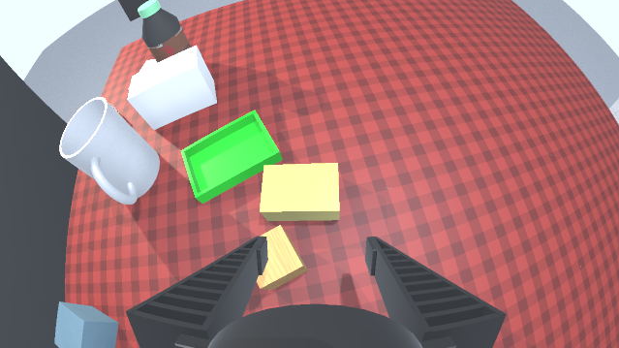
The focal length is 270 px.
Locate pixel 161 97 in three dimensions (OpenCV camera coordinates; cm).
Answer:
(-18.2, -9.4, 28.1)

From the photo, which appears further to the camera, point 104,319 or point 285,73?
point 285,73

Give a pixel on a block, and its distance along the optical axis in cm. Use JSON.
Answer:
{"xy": [300, 192], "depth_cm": 22.7}

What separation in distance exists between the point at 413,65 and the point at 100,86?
248.7 cm

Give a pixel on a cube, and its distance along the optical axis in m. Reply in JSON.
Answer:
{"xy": [84, 328], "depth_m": 0.159}

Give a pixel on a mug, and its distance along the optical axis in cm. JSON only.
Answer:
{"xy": [110, 151], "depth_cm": 21.0}

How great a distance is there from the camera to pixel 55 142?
0.531m

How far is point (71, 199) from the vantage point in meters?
0.570

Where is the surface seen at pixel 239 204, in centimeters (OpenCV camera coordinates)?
(-7.0, 3.0, 25.8)

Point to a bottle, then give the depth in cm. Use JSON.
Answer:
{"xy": [162, 31], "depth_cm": 27.2}

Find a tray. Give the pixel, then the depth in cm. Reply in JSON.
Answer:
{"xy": [229, 156], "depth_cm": 28.1}

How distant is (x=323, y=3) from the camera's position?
41.9 cm

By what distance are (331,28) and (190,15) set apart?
235.9cm

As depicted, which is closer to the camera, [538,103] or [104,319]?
[104,319]

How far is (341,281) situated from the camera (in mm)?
216

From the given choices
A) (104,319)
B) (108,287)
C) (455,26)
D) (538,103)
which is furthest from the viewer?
(455,26)

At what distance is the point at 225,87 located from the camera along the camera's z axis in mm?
337

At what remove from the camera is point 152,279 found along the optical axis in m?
0.229

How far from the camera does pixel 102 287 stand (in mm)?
226

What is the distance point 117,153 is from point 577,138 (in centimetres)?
59.6

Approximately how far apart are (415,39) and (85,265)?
0.565 m

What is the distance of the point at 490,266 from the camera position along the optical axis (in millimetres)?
202
